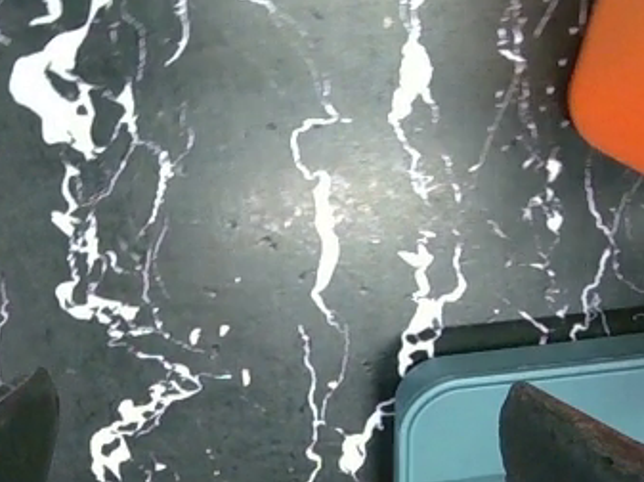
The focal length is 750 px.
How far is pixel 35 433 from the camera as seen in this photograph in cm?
13.2

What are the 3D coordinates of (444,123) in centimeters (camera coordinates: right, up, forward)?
(4.5, 4.3, 28.4)

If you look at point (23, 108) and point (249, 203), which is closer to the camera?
point (23, 108)

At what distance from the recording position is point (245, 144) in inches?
10.74

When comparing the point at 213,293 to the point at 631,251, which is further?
the point at 631,251

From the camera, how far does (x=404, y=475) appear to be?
1.002ft

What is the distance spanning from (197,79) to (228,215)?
51 millimetres

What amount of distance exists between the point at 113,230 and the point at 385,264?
10.6 centimetres

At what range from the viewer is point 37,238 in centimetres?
27.1

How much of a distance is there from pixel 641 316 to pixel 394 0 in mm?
175

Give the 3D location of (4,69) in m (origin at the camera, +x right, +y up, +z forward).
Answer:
(-0.107, 0.057, 0.249)

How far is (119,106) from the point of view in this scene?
0.260m

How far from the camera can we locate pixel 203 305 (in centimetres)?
29.2

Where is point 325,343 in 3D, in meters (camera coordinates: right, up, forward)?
(0.001, -0.042, 0.308)

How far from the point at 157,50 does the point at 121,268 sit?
3.21 inches

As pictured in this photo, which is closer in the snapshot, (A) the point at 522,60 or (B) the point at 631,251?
(A) the point at 522,60

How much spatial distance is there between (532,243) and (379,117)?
0.084 metres

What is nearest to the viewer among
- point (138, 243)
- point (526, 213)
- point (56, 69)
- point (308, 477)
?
point (56, 69)

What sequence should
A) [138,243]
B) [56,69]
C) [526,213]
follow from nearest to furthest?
1. [56,69]
2. [138,243]
3. [526,213]

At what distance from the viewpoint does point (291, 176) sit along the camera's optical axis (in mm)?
280

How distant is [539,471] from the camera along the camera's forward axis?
12.2cm

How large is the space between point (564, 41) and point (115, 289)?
190 millimetres

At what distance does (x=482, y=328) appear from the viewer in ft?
1.044
